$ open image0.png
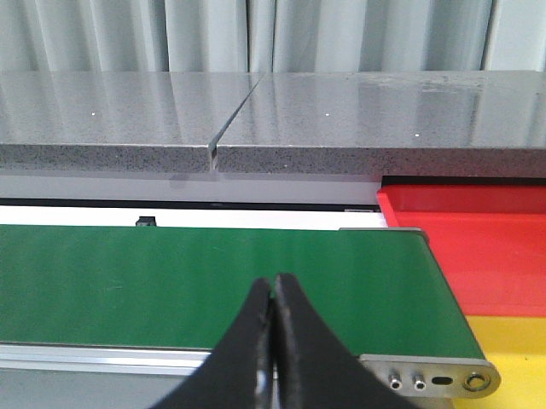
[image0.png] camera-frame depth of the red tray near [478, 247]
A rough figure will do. Approximately 19 in
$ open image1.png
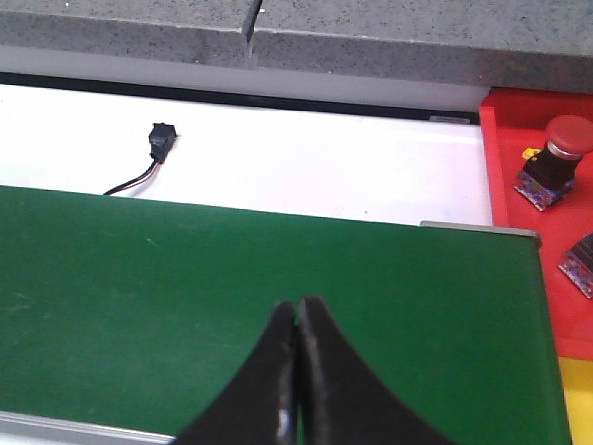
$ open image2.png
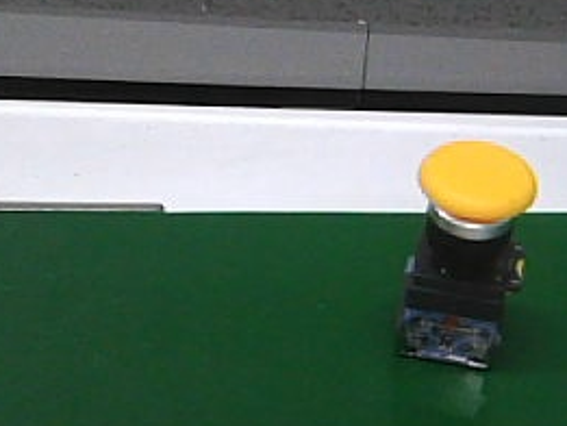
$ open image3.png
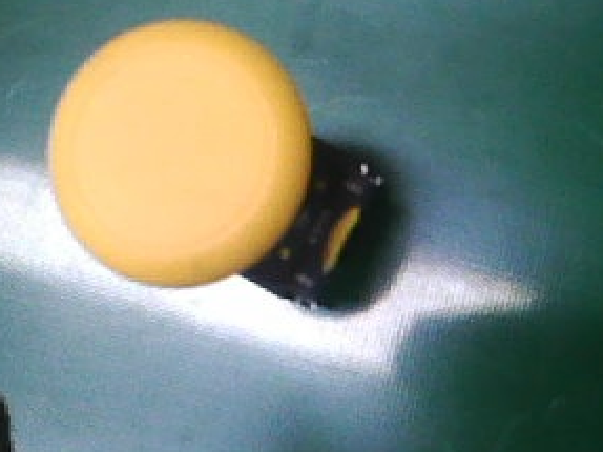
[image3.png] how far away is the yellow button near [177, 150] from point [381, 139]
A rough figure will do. Approximately 3 in
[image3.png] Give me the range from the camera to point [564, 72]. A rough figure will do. Approximately 8 in
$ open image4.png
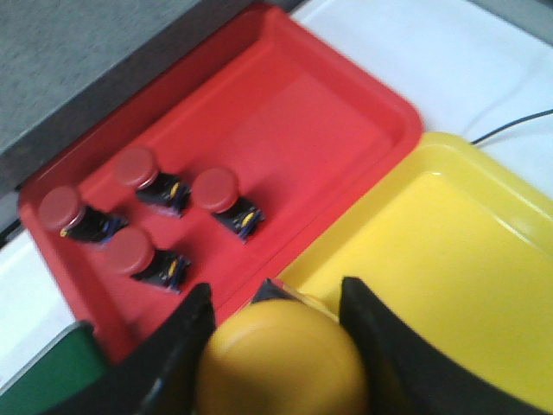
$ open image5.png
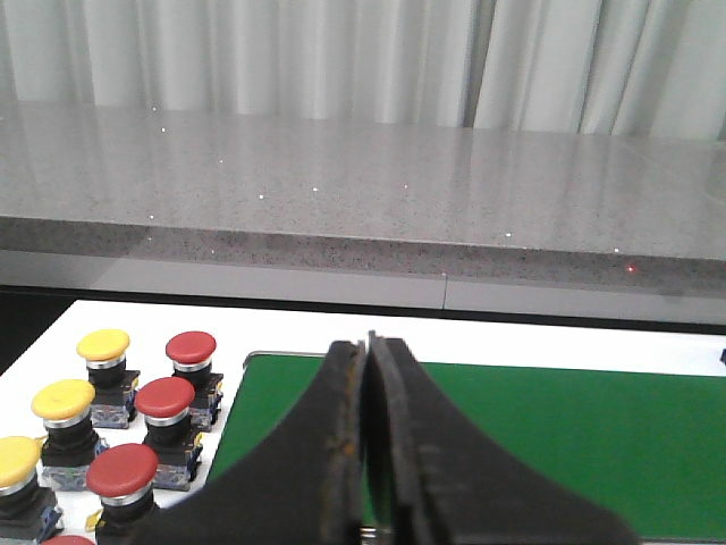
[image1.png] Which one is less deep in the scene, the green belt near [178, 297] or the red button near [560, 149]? The green belt
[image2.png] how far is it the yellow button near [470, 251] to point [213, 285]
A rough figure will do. Approximately 4 in
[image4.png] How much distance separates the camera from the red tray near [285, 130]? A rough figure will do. Approximately 17 in
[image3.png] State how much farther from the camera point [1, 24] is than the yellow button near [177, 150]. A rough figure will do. Approximately 4 in
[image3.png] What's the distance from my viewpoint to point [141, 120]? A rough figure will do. Approximately 6 in
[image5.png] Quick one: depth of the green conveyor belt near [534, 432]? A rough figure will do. Approximately 15 in
